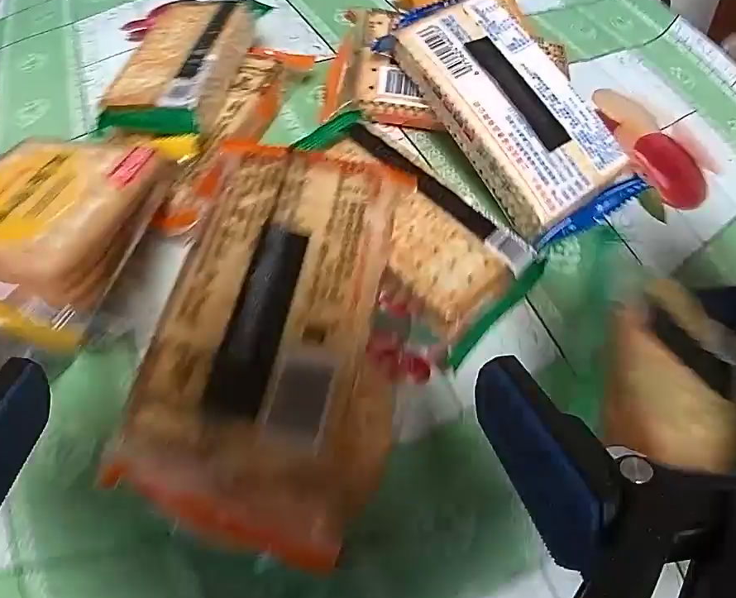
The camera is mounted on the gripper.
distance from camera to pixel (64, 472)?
0.139 m
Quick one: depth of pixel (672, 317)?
0.147 m
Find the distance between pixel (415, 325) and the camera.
0.178 m
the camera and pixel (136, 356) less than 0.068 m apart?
No
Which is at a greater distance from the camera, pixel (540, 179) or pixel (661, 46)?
Pixel (661, 46)
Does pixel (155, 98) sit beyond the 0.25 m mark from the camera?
No
